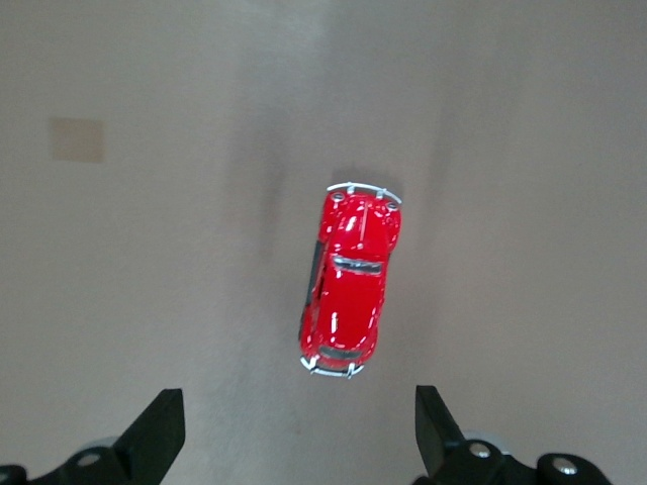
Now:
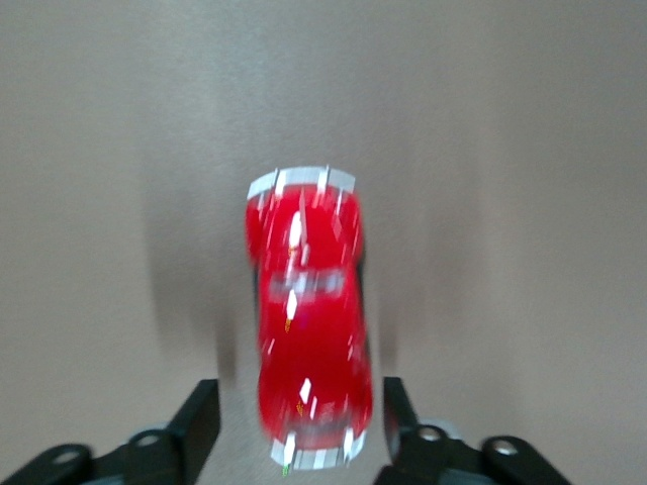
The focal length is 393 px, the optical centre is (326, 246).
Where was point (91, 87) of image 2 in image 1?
[212, 252]
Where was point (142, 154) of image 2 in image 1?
[236, 304]
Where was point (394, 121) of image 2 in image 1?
[408, 321]
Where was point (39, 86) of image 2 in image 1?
[178, 243]
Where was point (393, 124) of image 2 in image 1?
[407, 323]
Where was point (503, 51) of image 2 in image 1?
[496, 292]
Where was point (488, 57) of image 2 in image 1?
[484, 293]
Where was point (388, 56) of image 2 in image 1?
[418, 278]
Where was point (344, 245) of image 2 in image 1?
moved
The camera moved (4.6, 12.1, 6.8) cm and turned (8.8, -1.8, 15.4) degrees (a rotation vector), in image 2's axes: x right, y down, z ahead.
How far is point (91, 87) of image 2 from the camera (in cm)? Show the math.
Match in image 1: (212, 252)
Lens distortion: small
Without the rotation = (212, 252) rotated by (-8.8, 1.8, -15.4) degrees = (237, 341)
Disparity in y = 341 - 87 = 254 px
Pixels from centre = 341 - 246 = 95 px
Depth = (focal length · move down - pixels from centre · move ahead) / disparity = (393 · 12.1 - 95 · 6.8) / 254 = (4755.3 - 646) / 254 = 4109.3 / 254 = 16.2 cm
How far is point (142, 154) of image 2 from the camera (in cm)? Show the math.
Match in image 1: (236, 304)
Lens distortion: small
Without the rotation = (236, 304) rotated by (-8.8, 1.8, -15.4) degrees = (273, 388)
Disparity in y = 388 - 154 = 234 px
Pixels from centre = 388 - 246 = 142 px
Depth = (focal length · move down - pixels from centre · move ahead) / disparity = (393 · 12.1 - 142 · 6.8) / 234 = (4755.3 - 965.6) / 234 = 3789.7 / 234 = 16.2 cm
